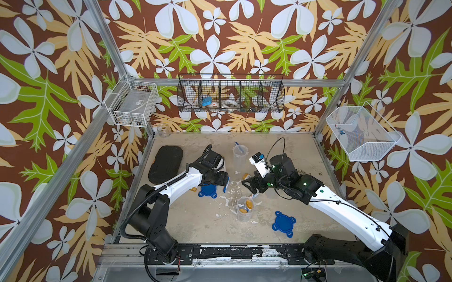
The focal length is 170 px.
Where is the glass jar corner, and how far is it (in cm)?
(164, 130), 124.7 cm
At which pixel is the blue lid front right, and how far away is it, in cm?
(284, 223), 84.0 cm
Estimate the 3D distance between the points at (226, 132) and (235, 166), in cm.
32.3
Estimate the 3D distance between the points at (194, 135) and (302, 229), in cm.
86.6
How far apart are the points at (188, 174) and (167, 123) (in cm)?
73.7
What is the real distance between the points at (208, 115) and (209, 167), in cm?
54.5
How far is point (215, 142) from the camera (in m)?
1.184
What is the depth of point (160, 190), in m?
0.479
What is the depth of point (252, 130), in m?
1.264
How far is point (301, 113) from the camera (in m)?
1.146
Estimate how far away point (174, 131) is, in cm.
126.9
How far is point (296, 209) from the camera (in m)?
0.893
